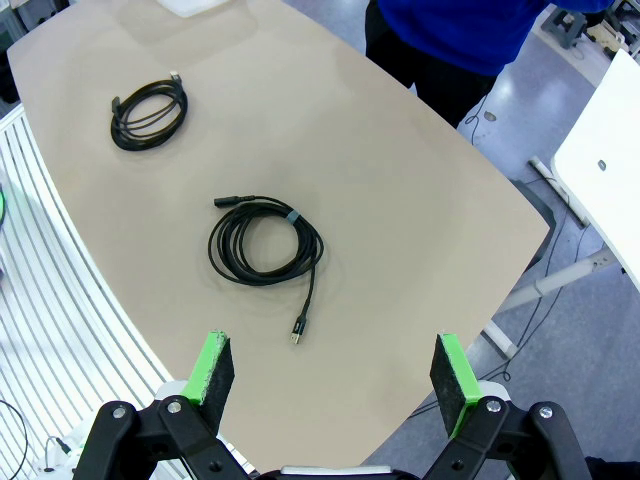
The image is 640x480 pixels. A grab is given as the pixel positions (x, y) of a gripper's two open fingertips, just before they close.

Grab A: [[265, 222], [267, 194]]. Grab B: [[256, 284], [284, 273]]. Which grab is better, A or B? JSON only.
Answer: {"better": "A", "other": "too_narrow"}

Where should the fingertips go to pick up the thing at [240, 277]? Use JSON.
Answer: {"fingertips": [[266, 225], [272, 194]]}

